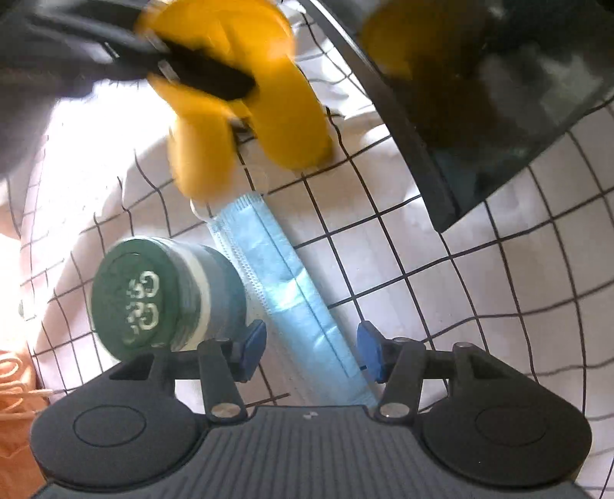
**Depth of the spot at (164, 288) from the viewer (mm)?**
110 mm

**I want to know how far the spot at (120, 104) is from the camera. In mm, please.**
188 mm

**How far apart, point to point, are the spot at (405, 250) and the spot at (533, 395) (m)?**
0.133 m

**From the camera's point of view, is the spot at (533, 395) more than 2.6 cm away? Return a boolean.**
true

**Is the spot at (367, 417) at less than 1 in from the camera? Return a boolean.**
false

